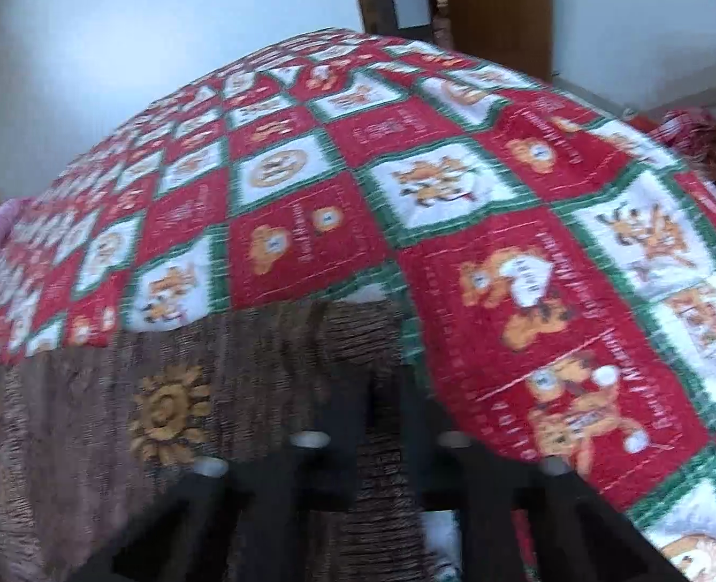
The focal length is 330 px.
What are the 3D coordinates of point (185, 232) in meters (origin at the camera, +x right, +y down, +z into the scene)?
(-0.145, -0.049, 0.246)

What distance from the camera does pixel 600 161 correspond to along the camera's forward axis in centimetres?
17.1

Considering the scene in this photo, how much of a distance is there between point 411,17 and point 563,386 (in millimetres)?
4047

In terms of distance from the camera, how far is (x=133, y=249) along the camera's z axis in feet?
0.84

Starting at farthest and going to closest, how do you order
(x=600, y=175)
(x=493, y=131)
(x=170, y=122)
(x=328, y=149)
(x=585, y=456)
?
(x=170, y=122), (x=328, y=149), (x=493, y=131), (x=600, y=175), (x=585, y=456)

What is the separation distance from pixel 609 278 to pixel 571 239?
0.03 metres

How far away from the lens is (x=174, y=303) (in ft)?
0.66

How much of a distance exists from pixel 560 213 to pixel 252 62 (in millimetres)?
831

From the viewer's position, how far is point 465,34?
1.78 metres

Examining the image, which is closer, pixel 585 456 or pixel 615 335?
pixel 585 456

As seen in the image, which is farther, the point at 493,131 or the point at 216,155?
the point at 216,155

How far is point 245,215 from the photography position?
23.7cm

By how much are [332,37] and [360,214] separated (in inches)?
28.61

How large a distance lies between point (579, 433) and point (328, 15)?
218.4 cm

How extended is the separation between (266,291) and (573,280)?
0.545 ft

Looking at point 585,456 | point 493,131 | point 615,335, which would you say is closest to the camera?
point 585,456

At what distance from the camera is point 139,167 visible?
392 mm

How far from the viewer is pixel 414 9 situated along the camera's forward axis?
2630 millimetres

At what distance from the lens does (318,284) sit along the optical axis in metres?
0.18

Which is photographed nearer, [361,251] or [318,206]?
[361,251]

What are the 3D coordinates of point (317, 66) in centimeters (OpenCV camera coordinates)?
(-6.7, -34.7, 42.2)

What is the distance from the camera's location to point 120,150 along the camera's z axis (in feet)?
1.75

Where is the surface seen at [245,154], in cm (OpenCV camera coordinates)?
(-11.6, -13.9, 30.4)
